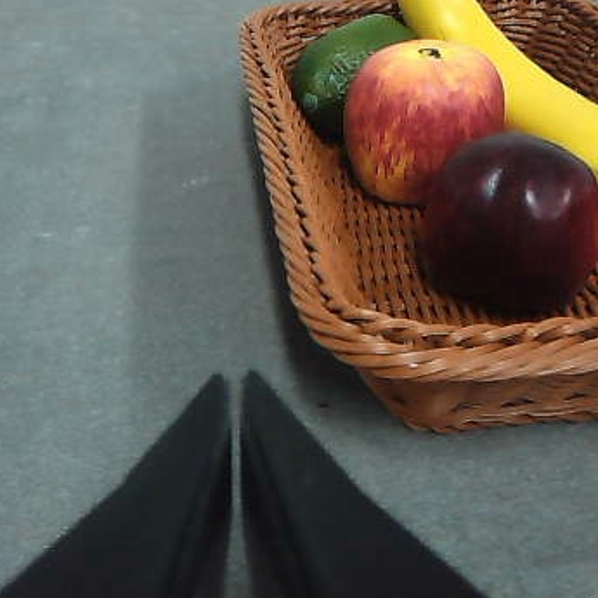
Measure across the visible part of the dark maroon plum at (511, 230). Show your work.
Real size ~ 6.3 cm
Edges: (487, 305), (542, 138)
Size in the image = sqrt((542 - 487)**2 + (305 - 138)**2) = 176 px
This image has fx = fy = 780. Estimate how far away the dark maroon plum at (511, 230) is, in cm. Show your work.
Depth = focal length * real size / size in the image = 780 * 6.3 / 176 = 27.9 cm
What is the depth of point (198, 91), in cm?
50.1
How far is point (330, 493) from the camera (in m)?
0.09
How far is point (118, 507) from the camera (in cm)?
8.3
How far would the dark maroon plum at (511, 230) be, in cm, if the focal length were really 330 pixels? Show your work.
Depth = focal length * real size / size in the image = 330 * 6.3 / 176 = 11.8 cm
